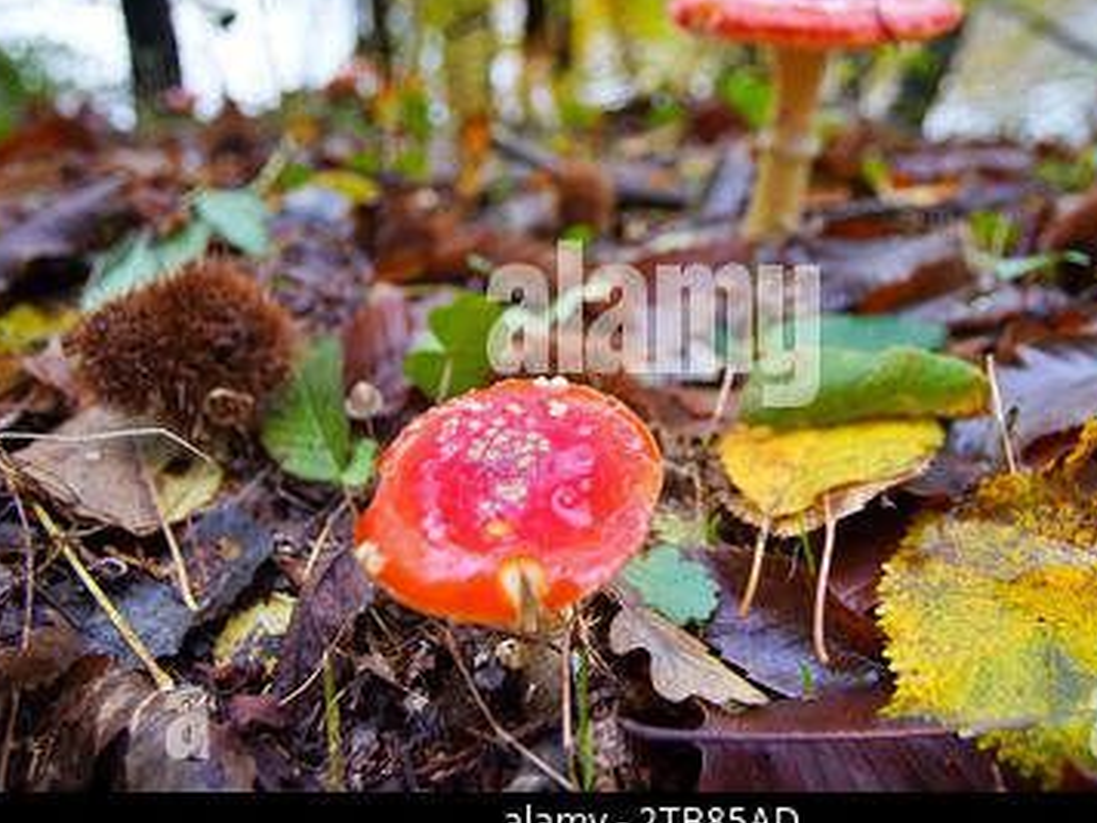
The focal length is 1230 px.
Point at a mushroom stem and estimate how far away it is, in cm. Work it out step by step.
Location: (787, 143)
Edge pixels: (768, 235), (805, 50)
Span in the image = √((805 - 768)² + (235 - 50)²) = 189 px
Actual span ≈ 8.5 cm
Depth = focal length × actual span / span in the image = 1230 × 8.5 / 189 = 55.3 cm
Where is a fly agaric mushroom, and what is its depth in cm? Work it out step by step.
Location: (509, 503)
Edge pixels: (362, 562), (654, 445)
Span in the image = √((654 - 362)² + (562 - 445)²) = 315 px
Actual span ≈ 6.6 cm
Depth = focal length × actual span / span in the image = 1230 × 6.6 / 315 = 25.8 cm
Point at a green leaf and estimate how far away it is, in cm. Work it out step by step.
Location: (864, 386)
Edge pixels: (747, 389), (984, 383)
Span in the image = √((984 - 747)² + (389 - 383)²) = 237 px
Actual span ≈ 6.4 cm
Depth = focal length × actual span / span in the image = 1230 × 6.4 / 237 = 33.2 cm
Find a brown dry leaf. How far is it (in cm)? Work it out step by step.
Location: (830, 750)
Edge pixels: (630, 732), (993, 765)
Span in the image = √((993 - 630)² + (765 - 732)²) = 364 px
Actual span ≈ 7.5 cm
Depth = focal length × actual span / span in the image = 1230 × 7.5 / 364 = 25.3 cm
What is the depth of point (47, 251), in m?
0.467
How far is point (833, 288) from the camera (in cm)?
46.1
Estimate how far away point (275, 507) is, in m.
0.351
